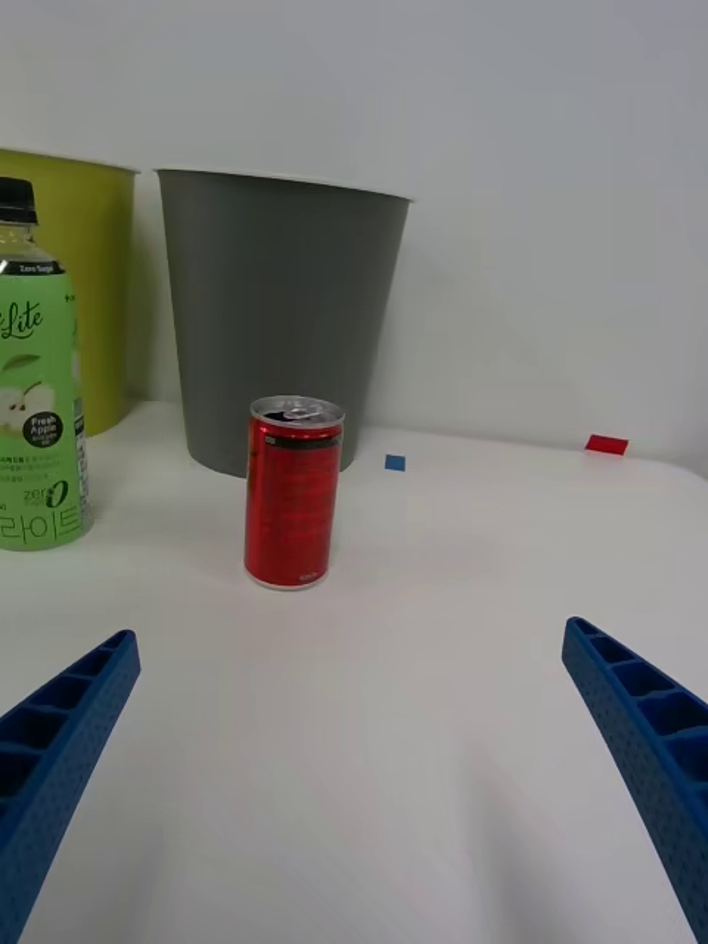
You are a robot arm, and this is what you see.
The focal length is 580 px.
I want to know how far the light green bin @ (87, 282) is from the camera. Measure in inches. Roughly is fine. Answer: 19 in.
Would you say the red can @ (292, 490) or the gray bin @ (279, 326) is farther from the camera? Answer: The gray bin.
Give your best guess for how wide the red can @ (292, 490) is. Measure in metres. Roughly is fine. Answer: 0.05 m.
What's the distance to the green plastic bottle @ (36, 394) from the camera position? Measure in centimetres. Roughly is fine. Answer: 32 cm.
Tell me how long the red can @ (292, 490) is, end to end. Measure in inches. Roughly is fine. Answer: 4 in.
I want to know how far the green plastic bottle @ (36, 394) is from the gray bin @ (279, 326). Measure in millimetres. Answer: 174 mm.
